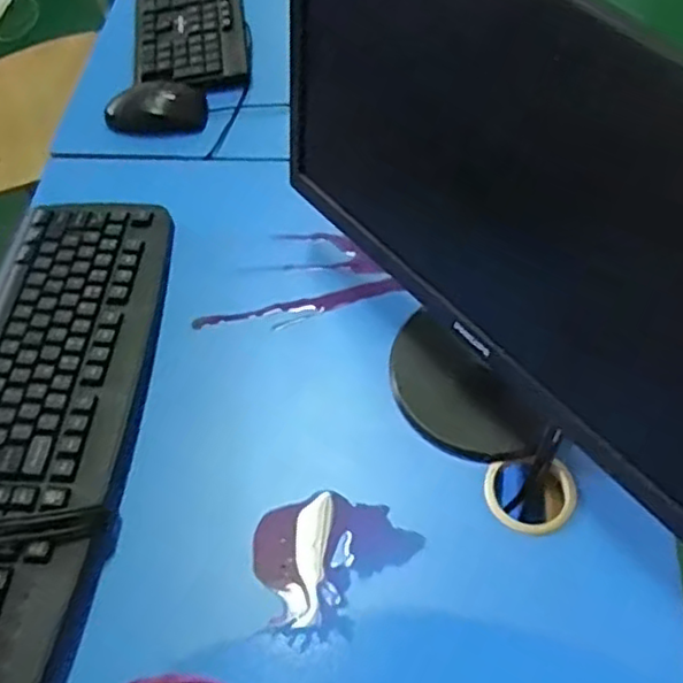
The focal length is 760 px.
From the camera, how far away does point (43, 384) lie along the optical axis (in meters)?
0.636

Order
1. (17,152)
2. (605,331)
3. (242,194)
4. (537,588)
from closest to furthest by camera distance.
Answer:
(605,331)
(537,588)
(242,194)
(17,152)

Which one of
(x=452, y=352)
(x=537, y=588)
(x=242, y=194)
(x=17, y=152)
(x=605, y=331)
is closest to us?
(x=605, y=331)

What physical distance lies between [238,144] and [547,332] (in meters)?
0.432

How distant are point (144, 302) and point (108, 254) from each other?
0.067 meters

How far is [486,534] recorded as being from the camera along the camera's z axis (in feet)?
1.915

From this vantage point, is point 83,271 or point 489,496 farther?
point 83,271

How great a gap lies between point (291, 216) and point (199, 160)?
5.17 inches

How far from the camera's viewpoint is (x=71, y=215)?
743 millimetres

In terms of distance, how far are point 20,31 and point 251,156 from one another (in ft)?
6.876

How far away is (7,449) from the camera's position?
23.73 inches

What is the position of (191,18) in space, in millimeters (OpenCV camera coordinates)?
(-182, -391, 903)

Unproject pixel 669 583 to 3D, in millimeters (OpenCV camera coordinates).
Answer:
(234, 172, 545)

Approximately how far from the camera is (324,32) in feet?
1.811

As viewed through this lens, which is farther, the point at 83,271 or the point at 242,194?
the point at 242,194

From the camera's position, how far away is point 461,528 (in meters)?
0.585

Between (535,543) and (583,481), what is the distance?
0.061 m

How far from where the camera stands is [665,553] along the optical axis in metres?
0.554

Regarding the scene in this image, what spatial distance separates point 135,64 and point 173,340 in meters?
0.391

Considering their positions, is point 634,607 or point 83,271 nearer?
point 634,607

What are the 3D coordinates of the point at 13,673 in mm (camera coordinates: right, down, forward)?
(-217, 219, 511)

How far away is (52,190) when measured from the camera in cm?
77.0

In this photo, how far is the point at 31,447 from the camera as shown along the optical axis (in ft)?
1.979
